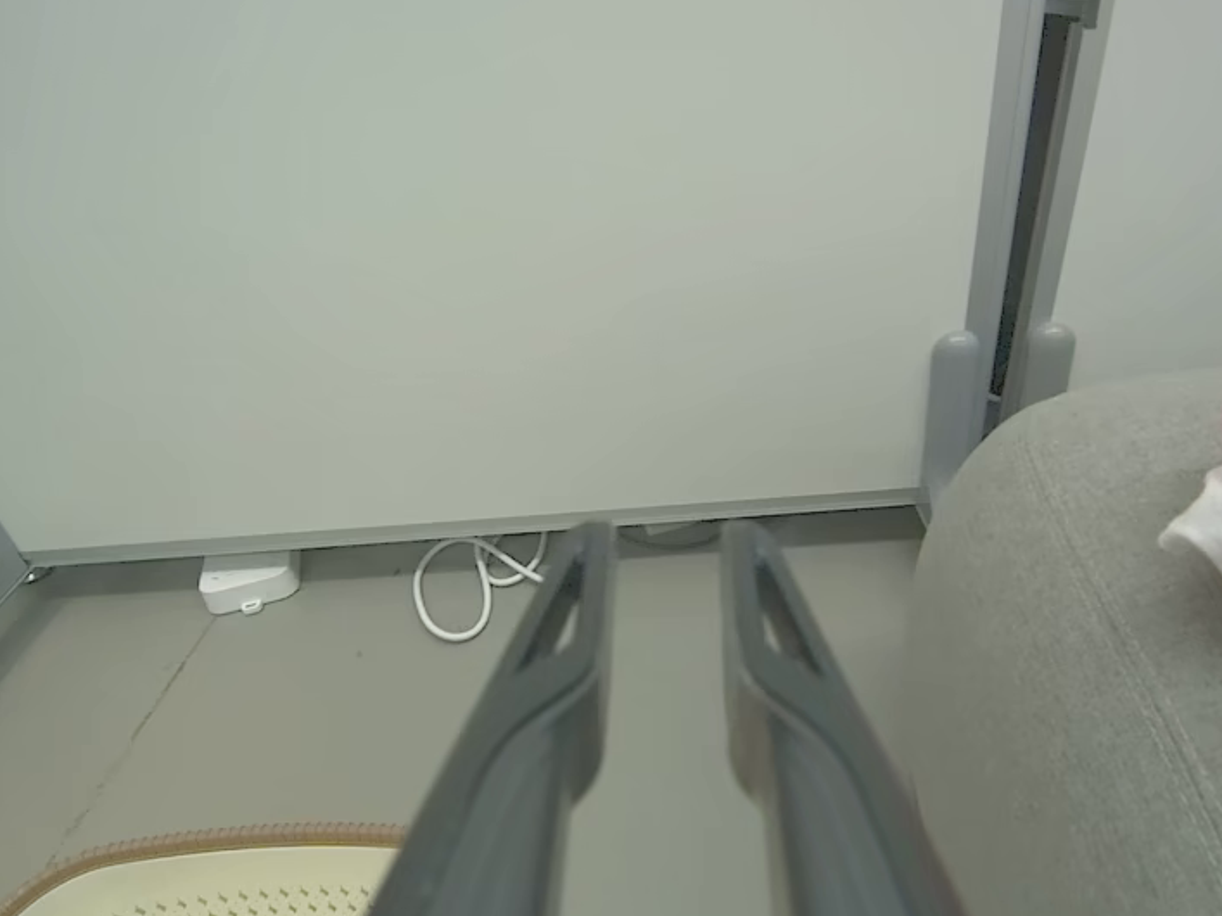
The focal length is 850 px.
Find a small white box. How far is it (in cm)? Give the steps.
Position in the image: (246, 581)
Endpoints: (199, 585), (299, 580)
Apparent size = sqrt((299 - 199)**2 + (585 - 580)**2) = 100 px
True size ~ 9.8 cm
Distance from the camera = focal length * true size / apparent size = 850 * 9.8 / 100 = 83.3 cm
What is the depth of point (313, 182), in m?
0.63
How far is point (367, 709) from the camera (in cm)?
75.2
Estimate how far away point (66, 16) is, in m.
0.56
